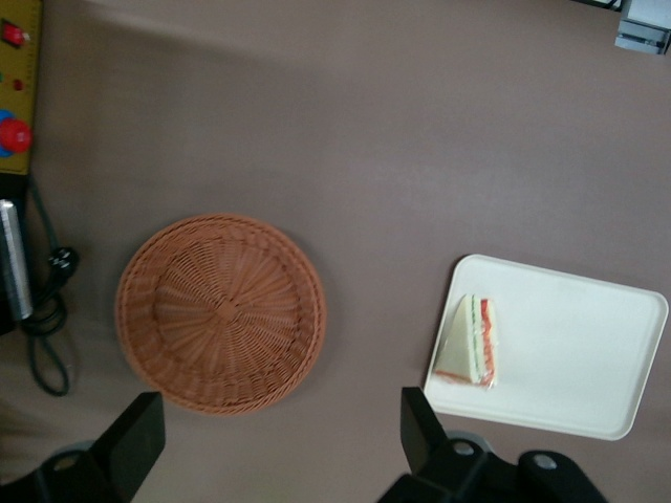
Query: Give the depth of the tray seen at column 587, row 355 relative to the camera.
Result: 67.7 cm
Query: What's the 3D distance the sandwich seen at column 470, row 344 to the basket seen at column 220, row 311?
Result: 38.5 cm
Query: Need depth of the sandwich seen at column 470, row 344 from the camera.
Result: 62.6 cm
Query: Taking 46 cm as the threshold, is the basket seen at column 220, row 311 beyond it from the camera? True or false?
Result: true
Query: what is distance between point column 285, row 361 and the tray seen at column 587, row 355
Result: 50.1 cm
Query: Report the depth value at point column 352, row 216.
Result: 62.2 cm
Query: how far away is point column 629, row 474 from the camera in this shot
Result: 71.3 cm
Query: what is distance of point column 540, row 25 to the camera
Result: 60.3 cm
